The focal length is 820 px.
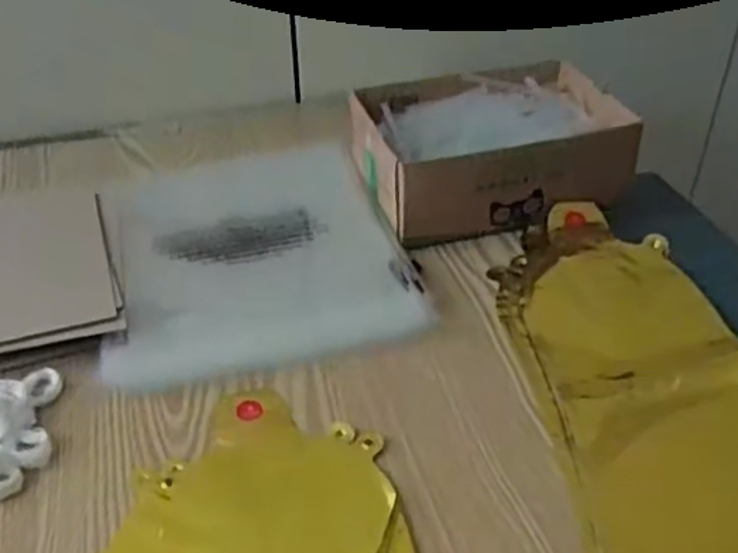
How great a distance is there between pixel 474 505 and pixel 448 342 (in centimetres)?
12.0

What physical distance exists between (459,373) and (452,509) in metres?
0.097

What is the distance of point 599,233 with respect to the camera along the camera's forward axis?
1.939ft

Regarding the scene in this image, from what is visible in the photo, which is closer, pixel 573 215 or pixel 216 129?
pixel 573 215

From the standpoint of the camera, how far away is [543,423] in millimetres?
469

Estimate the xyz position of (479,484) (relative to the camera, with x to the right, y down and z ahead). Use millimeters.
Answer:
(58, 110, 438)

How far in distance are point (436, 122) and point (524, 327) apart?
19.9 centimetres

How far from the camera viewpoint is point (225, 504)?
0.426 metres

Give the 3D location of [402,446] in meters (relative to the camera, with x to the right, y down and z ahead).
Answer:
(0.019, 0.094, 0.456)

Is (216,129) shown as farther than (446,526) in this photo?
Yes

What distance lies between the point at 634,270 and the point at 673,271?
2.4cm

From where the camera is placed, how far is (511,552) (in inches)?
16.05

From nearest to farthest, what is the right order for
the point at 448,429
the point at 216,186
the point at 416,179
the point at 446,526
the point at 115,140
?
the point at 446,526
the point at 448,429
the point at 416,179
the point at 216,186
the point at 115,140

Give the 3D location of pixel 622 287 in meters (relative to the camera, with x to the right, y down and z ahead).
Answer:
(0.165, 0.007, 0.546)

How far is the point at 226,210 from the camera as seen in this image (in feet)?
2.073

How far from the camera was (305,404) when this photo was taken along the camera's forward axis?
48.2cm

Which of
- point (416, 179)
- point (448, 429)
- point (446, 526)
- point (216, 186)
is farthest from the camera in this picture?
point (216, 186)

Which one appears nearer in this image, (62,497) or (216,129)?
(62,497)

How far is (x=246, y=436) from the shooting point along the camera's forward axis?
464 millimetres

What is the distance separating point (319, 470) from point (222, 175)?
0.320 m

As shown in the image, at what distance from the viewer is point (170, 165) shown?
0.709 metres

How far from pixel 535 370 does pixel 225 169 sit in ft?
1.079

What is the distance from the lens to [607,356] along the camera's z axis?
508mm
